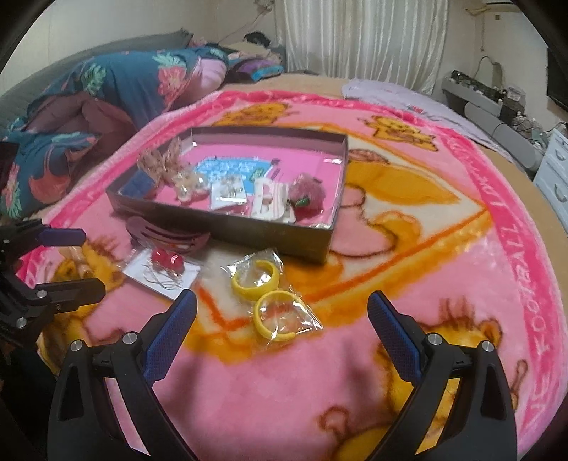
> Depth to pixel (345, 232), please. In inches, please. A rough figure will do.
~8 in
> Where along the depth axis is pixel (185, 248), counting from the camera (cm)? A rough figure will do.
~19 cm
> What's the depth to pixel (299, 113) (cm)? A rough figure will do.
~51 cm
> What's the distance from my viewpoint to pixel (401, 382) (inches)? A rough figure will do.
~4 in
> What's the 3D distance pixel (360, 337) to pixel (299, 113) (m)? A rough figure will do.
~0.54 m
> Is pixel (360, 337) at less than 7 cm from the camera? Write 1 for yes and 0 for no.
0
